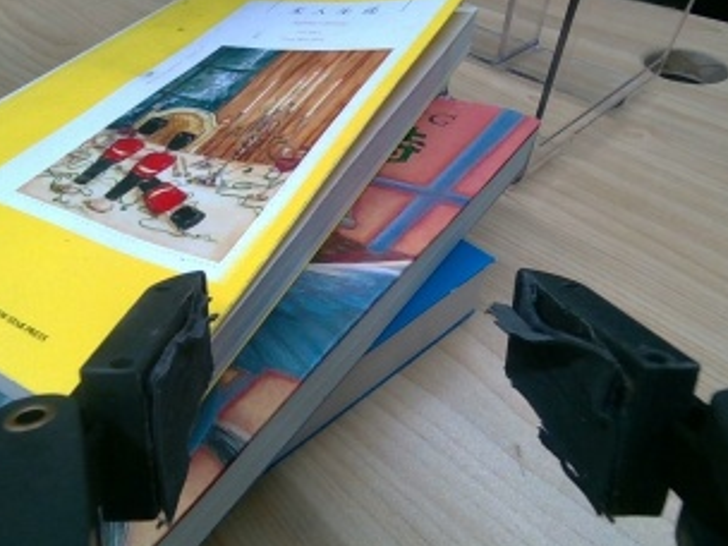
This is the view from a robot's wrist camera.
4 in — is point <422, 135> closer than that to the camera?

nope

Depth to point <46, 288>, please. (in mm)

123 mm

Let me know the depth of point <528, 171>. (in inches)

10.4 in

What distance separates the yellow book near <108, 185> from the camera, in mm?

151 mm

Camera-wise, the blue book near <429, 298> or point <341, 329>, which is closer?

point <341, 329>

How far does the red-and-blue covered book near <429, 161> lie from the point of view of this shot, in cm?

18.2 cm

